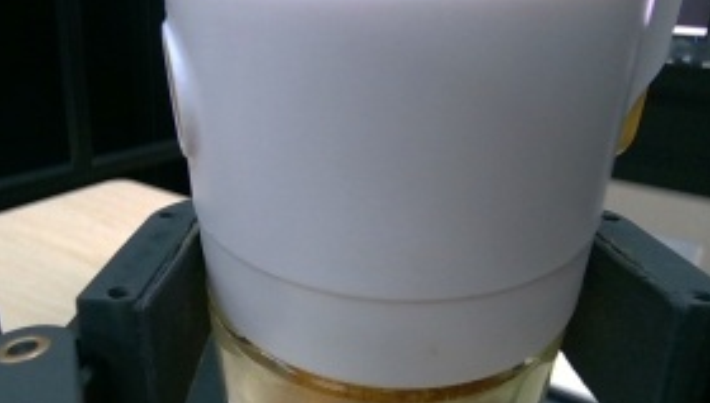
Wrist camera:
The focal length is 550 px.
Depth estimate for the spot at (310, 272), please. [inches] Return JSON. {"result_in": 2.6}
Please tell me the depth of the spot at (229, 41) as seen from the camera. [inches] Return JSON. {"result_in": 2.3}
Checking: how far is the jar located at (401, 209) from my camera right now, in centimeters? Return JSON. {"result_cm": 6.0}
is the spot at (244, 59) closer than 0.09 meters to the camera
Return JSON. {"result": true}
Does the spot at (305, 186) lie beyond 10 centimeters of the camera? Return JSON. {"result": false}
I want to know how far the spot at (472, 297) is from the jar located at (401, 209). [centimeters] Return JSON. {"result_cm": 1.5}
